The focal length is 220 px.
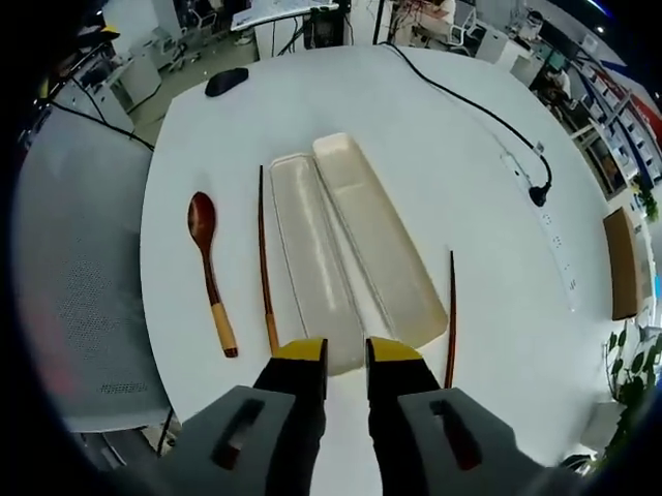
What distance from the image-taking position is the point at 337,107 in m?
0.293

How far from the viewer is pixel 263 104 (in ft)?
0.970

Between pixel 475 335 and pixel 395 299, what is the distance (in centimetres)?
10.5

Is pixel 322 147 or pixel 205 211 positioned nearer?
pixel 205 211

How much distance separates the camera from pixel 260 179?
242mm

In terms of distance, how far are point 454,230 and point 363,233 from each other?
108mm

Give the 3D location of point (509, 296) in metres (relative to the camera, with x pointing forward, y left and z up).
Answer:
(0.204, -0.203, -0.068)

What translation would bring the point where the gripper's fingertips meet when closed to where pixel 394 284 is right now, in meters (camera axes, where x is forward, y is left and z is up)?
(0.074, -0.038, 0.013)

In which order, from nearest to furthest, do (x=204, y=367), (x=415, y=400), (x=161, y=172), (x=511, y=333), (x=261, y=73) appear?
1. (x=415, y=400)
2. (x=204, y=367)
3. (x=511, y=333)
4. (x=161, y=172)
5. (x=261, y=73)

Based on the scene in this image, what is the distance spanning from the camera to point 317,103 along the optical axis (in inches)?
11.67

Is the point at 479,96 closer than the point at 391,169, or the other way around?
the point at 391,169

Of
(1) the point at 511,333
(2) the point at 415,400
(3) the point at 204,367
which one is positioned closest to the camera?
(2) the point at 415,400

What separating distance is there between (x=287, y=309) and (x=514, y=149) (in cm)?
46.3

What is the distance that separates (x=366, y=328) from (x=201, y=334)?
0.171m

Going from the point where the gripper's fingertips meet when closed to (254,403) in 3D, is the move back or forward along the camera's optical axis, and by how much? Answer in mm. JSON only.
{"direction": "back", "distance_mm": 75}

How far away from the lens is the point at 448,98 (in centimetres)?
33.0

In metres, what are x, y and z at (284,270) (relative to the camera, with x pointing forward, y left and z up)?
(0.207, 0.056, -0.029)

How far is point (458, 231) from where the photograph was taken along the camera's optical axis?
229 mm

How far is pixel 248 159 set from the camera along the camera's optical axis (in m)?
0.253

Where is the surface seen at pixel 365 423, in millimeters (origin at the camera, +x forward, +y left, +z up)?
(157, -22, -178)

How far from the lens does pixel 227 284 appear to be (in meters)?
0.199

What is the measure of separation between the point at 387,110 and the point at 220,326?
0.367 m

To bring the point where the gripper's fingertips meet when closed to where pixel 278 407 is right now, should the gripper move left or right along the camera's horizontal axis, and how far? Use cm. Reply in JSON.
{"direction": "left", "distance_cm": 3.2}

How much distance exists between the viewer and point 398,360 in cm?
8.4

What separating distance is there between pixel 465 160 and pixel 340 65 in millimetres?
323

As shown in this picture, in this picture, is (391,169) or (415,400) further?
(391,169)

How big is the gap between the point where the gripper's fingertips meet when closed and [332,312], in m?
0.071
